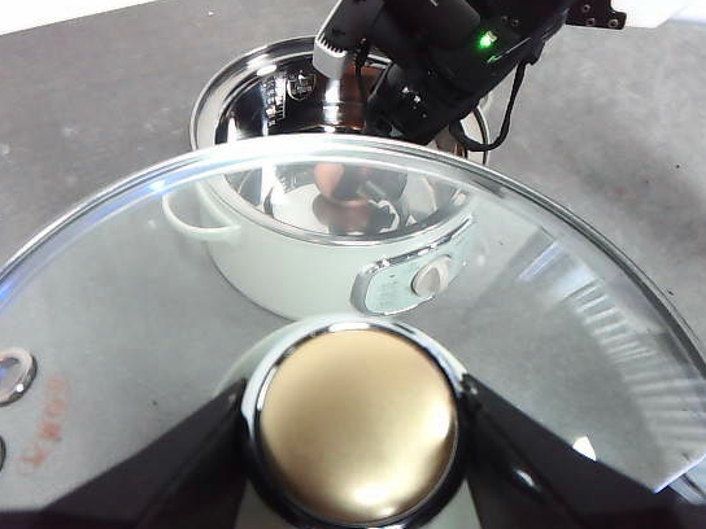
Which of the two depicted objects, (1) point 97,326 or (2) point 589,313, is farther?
(1) point 97,326

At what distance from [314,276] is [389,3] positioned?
0.192 m

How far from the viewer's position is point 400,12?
335 millimetres

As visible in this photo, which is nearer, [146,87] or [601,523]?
[601,523]

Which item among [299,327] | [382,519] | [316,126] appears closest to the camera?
[382,519]

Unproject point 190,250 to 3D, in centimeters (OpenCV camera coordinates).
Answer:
(-14.9, -1.2, 53.9)

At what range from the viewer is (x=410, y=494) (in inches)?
3.90

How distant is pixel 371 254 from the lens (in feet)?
1.375

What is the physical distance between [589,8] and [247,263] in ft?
0.939

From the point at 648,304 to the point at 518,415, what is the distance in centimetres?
13.4

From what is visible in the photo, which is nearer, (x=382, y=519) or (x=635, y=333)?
(x=382, y=519)

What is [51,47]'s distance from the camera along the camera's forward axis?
71.0cm

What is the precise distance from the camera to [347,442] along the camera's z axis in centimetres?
10.3

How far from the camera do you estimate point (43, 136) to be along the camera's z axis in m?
0.626

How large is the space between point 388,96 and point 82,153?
37.6 centimetres

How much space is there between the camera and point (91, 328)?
500mm

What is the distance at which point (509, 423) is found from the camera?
0.340 feet

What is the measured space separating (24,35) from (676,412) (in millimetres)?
791

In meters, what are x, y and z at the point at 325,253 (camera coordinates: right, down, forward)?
(-0.020, -0.008, 0.417)

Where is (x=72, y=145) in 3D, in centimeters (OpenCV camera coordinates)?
(-29.3, -12.4, 62.2)

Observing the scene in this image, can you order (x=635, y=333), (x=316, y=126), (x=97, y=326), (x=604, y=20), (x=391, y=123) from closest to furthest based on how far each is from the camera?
1. (x=635, y=333)
2. (x=604, y=20)
3. (x=391, y=123)
4. (x=97, y=326)
5. (x=316, y=126)

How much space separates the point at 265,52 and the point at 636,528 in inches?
20.31

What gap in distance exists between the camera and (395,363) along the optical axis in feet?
0.367
